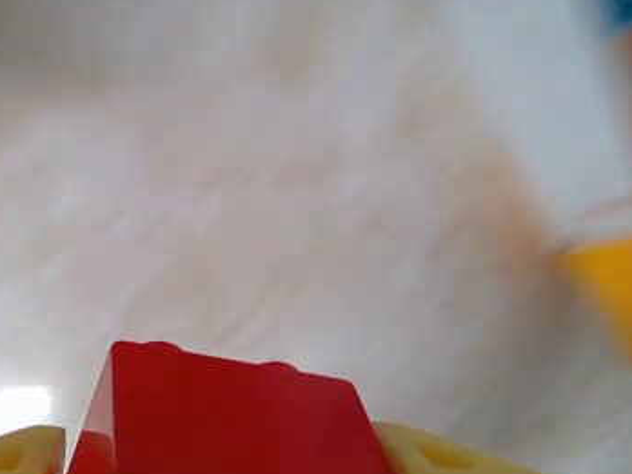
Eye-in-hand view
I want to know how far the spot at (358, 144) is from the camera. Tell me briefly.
Estimated at 189mm.
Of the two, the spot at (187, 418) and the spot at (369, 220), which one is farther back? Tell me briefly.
The spot at (369, 220) is deeper.
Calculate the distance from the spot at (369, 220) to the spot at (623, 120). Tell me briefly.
They're about 67mm apart.
